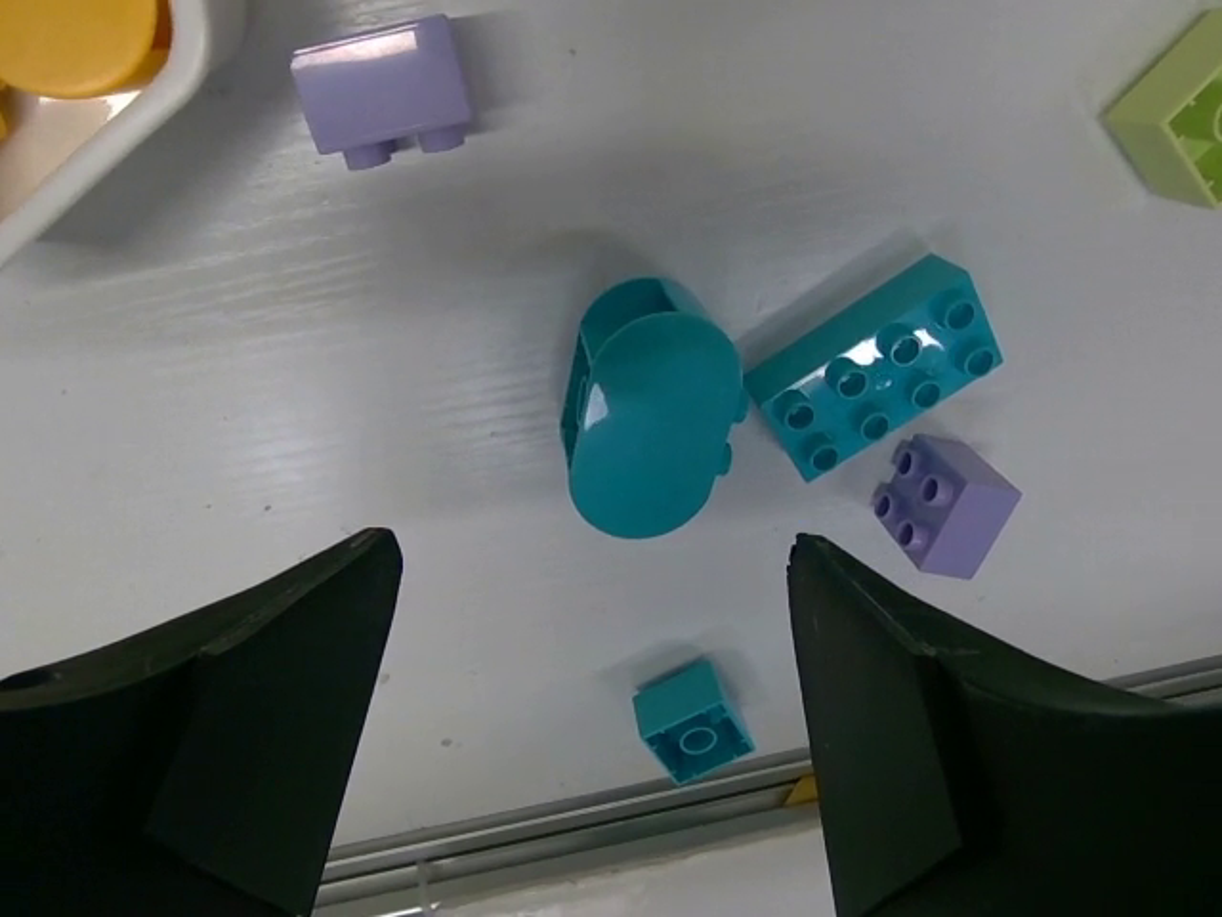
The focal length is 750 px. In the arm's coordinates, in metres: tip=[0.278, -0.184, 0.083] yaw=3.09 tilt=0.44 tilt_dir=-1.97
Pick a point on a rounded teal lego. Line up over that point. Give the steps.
Rounded teal lego: at (655, 402)
Going straight down, the gripper lands at: (553, 415)
Gap right in the picture: about 0.023 m
Gap up in the picture: about 0.013 m
Picture right, in the arm's axes = (cos(yaw), sin(yaw)) = (cos(3.09), sin(3.09)) = (-0.999, 0.052)
Picture up, in the arm's axes = (-sin(yaw), cos(yaw)) = (-0.052, -0.999)
Move = gap right * picture right + gap up * picture up = 0.023 * (-0.999, 0.052) + 0.013 * (-0.052, -0.999) = (-0.024, -0.012) m
Target = tip + move = (0.278, -0.184) + (-0.024, -0.012) = (0.254, -0.196) m
Distance to move = sqrt((-0.024)^2 + (-0.012)^2) = 0.027 m
Already lined up (within 0.02 m)? 0.027 >= 0.02, so no
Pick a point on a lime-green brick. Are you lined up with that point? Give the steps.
Lime-green brick: at (1165, 123)
Going straight down, the gripper lands at: (553, 415)
Gap right in the picture: about 0.145 m
Gap up in the picture: about 0.076 m
Picture right, in the arm's axes = (cos(yaw), sin(yaw)) = (cos(3.09), sin(3.09)) = (-0.999, 0.052)
Picture up, in the arm's axes = (-sin(yaw), cos(yaw)) = (-0.052, -0.999)
Move = gap right * picture right + gap up * picture up = 0.145 * (-0.999, 0.052) + 0.076 * (-0.052, -0.999) = (-0.149, -0.068) m
Target = tip + move = (0.278, -0.184) + (-0.149, -0.068) = (0.129, -0.252) m
Distance to move = sqrt((-0.149)^2 + (-0.068)^2) = 0.164 m
Lined up (within 0.02 m)? 0.164 >= 0.02, so no
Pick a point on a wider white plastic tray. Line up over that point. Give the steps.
Wider white plastic tray: at (52, 128)
Going straight down, the gripper lands at: (553, 415)
Gap right in the picture: about -0.108 m
Gap up in the picture: about 0.074 m
Picture right, in the arm's axes = (cos(yaw), sin(yaw)) = (cos(3.09), sin(3.09)) = (-0.999, 0.052)
Picture up, in the arm's axes = (-sin(yaw), cos(yaw)) = (-0.052, -0.999)
Move = gap right * picture right + gap up * picture up = -0.108 * (-0.999, 0.052) + 0.074 * (-0.052, -0.999) = (0.104, -0.080) m
Target = tip + move = (0.278, -0.184) + (0.104, -0.080) = (0.382, -0.264) m
Distance to move = sqrt(0.104^2 + (-0.080)^2) = 0.131 m
Already lined up (within 0.02 m)? 0.131 >= 0.02, so no
